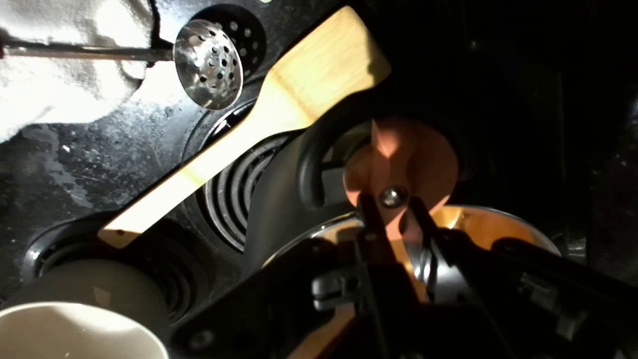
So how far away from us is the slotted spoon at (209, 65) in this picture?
Roughly 10.6 in from the viewpoint.
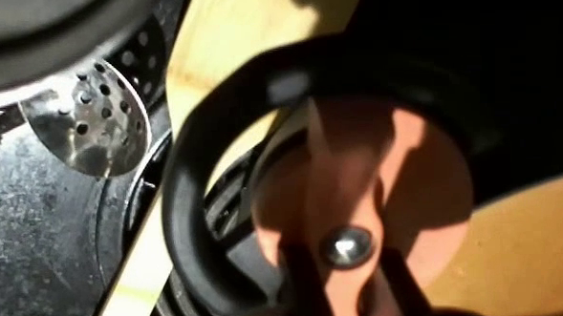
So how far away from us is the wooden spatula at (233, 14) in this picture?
Roughly 10.5 in from the viewpoint.
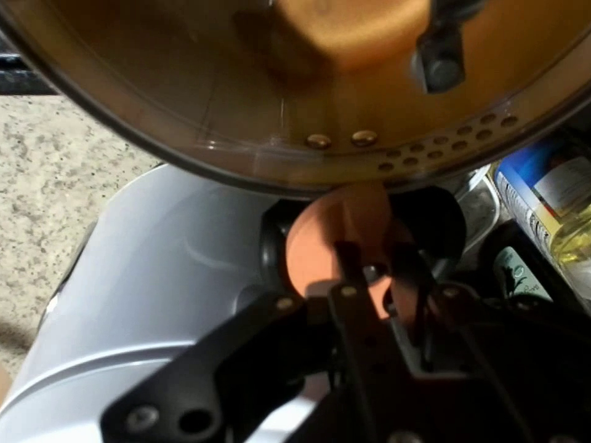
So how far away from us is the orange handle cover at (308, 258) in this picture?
Roughly 6.6 in from the viewpoint.
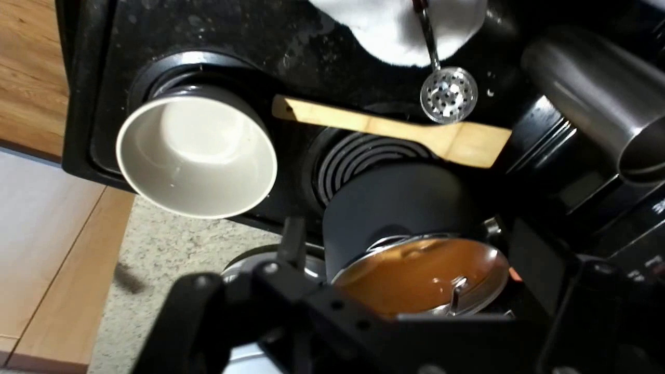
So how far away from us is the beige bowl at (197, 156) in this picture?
Roughly 18.5 in from the viewpoint.
